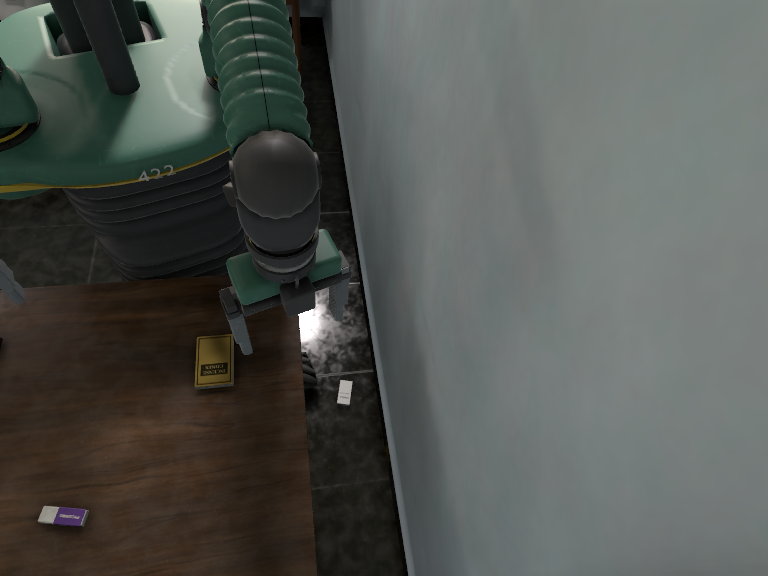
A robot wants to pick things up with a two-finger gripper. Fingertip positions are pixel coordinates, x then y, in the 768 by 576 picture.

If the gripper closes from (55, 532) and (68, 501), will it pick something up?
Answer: Yes

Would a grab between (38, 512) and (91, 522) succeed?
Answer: Yes

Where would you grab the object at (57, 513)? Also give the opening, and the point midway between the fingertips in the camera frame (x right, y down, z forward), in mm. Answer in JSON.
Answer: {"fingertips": [[58, 534], [71, 500]], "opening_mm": 45, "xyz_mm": [-464, 333, 741]}

